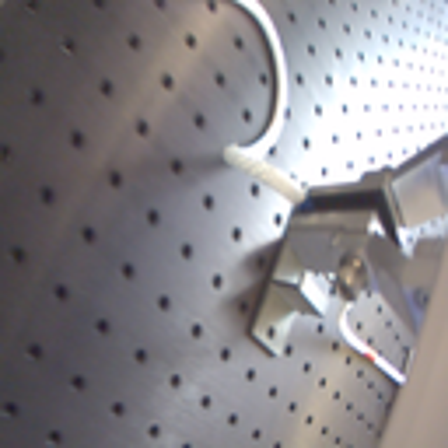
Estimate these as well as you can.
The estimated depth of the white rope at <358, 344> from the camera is 0.295 m.
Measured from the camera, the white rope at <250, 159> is 0.186 m away.
